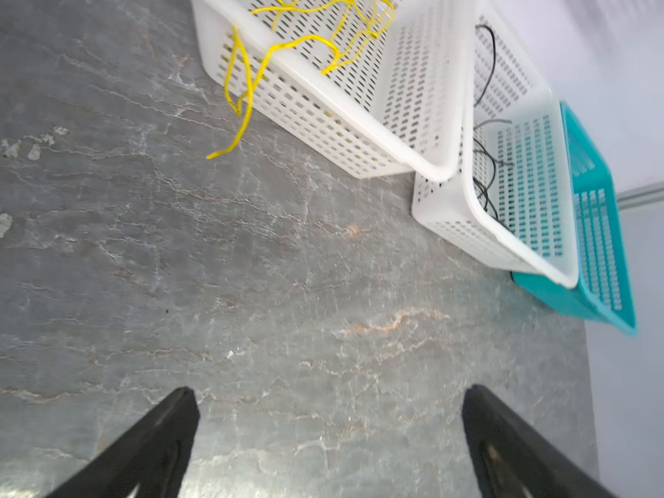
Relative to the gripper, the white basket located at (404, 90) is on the right.
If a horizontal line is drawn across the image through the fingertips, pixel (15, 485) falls below it.
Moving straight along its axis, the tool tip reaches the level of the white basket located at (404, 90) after 13in.
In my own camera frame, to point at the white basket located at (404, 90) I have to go up.
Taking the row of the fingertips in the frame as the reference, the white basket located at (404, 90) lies above it.
